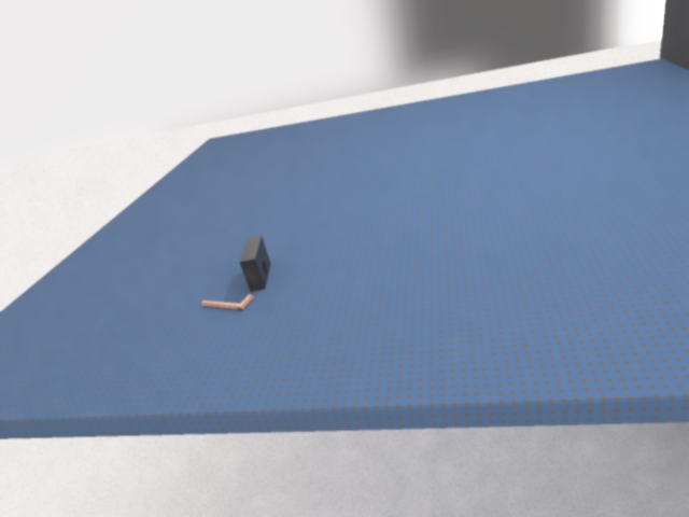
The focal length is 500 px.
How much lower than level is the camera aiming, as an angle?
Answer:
29 degrees
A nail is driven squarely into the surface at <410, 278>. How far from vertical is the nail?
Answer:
0 degrees
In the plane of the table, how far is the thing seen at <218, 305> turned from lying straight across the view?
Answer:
23 degrees
